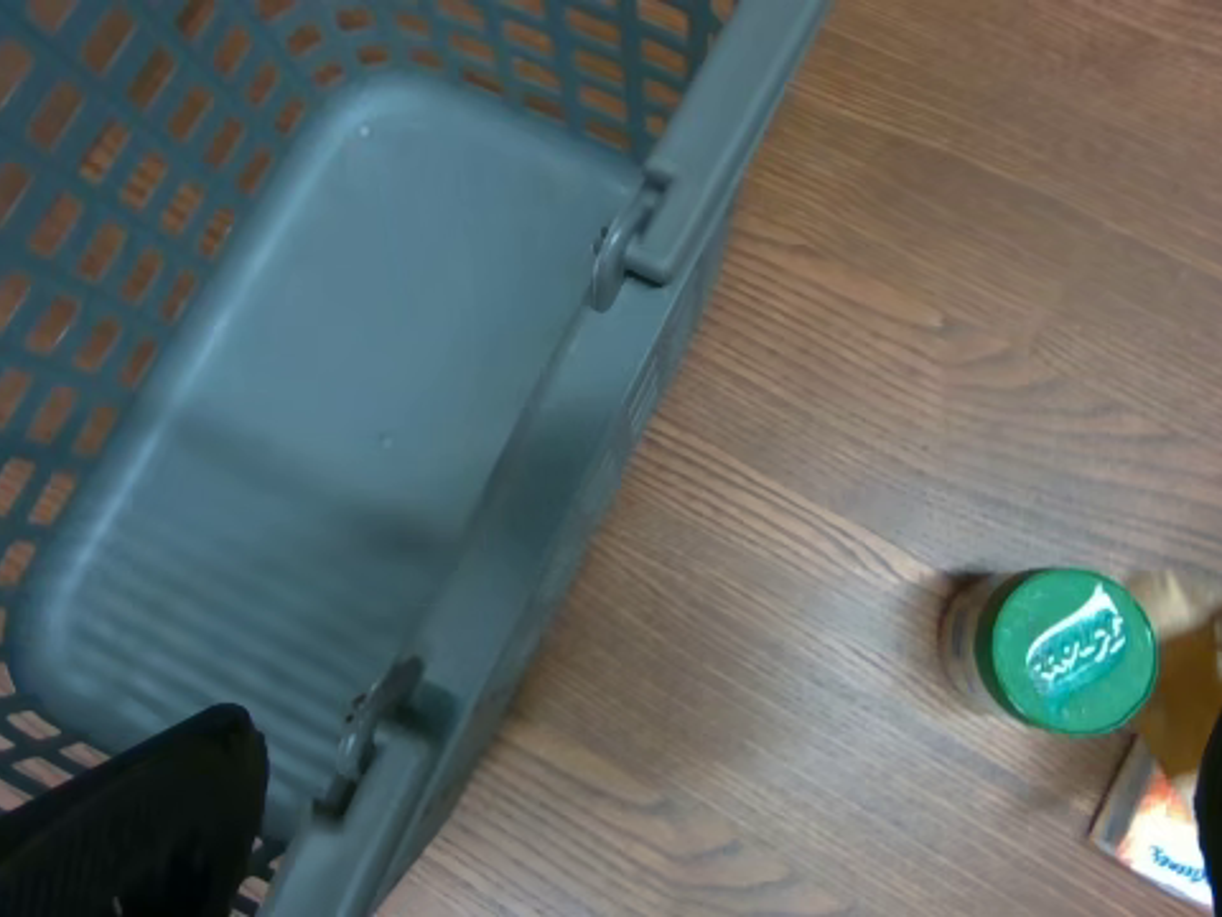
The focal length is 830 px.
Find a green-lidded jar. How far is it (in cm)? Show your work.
Location: (1045, 627)
Opposite edges: (1050, 569), (1050, 729)
Size in the image = 729 - 569 = 160 px
Real size ~ 6.2 cm
Depth = focal length * real size / size in the image = 830 * 6.2 / 160 = 32.2 cm
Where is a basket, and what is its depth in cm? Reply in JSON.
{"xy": [309, 233], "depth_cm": 44.3}
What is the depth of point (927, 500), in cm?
42.2
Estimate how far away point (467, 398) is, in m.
0.425
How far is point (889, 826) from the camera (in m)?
0.395
